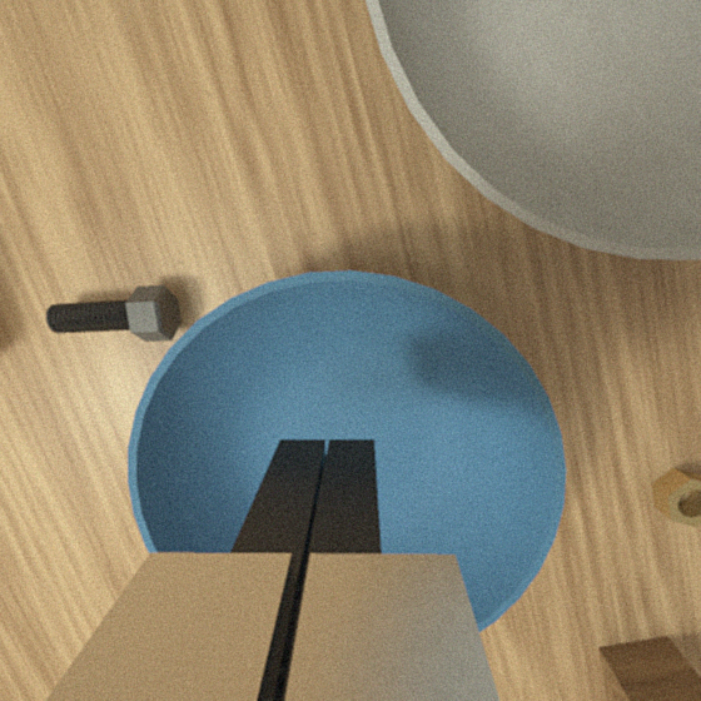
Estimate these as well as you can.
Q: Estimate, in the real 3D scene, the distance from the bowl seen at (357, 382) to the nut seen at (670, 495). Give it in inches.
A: 5.2
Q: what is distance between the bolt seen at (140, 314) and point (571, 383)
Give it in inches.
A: 6.6
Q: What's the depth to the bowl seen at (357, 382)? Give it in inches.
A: 6.7
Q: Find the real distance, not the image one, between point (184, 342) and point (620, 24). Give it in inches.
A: 7.0
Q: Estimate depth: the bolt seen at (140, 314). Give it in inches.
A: 6.0
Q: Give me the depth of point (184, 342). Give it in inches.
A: 5.2
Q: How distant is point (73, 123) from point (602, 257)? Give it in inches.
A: 8.1
